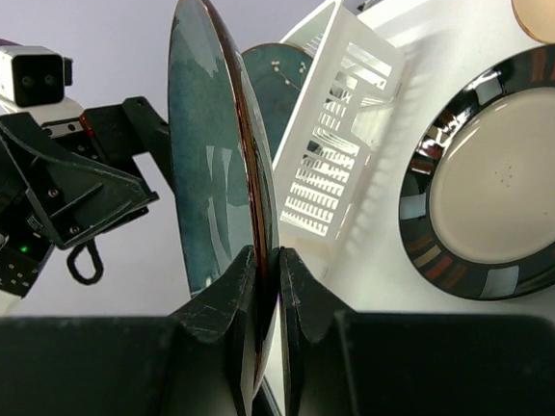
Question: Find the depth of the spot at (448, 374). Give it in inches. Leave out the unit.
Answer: 1.2

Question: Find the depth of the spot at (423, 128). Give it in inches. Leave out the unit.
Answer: 18.4

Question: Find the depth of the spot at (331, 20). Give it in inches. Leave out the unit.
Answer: 18.4

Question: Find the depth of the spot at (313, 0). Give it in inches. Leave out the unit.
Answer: 32.6

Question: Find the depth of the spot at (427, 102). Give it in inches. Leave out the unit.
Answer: 18.8

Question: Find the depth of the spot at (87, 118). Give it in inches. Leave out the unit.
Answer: 11.9

